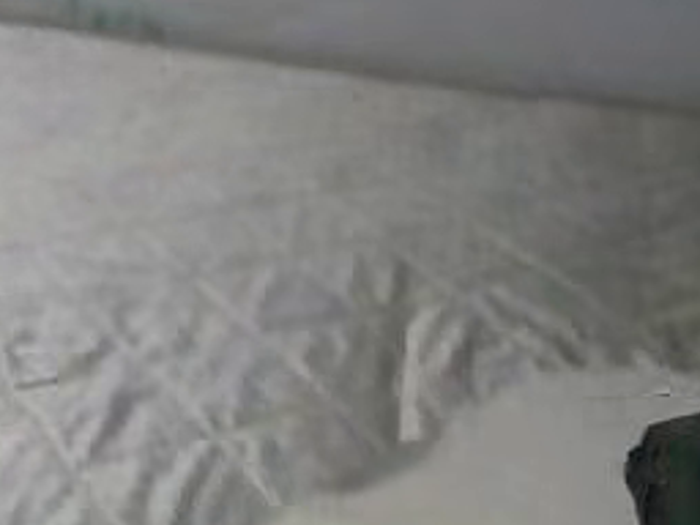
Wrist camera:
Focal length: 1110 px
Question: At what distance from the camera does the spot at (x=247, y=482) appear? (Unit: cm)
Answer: 67.6

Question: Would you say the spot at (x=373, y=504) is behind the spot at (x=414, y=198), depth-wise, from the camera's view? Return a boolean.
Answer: False

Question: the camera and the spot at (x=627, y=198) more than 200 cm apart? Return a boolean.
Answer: False

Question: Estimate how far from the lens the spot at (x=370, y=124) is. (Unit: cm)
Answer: 120.1

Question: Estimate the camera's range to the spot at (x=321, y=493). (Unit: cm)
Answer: 67.9

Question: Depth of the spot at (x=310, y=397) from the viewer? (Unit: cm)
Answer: 76.3

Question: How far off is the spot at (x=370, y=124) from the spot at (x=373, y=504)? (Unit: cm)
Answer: 78.1

